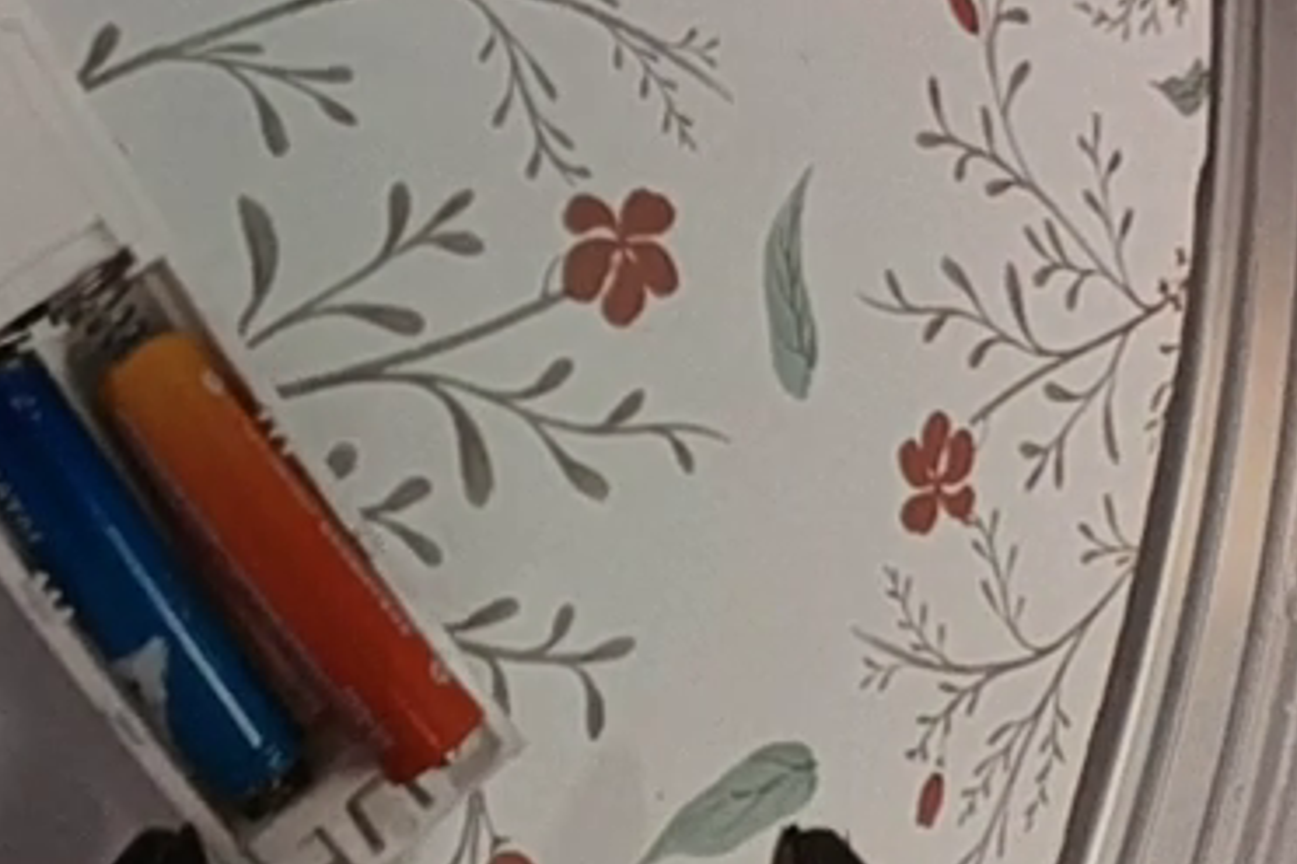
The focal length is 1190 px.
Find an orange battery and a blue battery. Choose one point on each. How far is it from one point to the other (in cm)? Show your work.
Orange battery: at (166, 400), depth ~ 9.3 cm
Blue battery: at (82, 526), depth ~ 9.0 cm
Difference across the image ~ 1.2 cm
Depth difference = 9.3 - 9.0 = 0.3 cm
Total distance = sqrt(difference across the image**2 + depth difference**2) = sqrt(1.2**2 + 0.3**2) = 1.2 cm
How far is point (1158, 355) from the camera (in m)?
0.201
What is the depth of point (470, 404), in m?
0.134
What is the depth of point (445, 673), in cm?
9.8
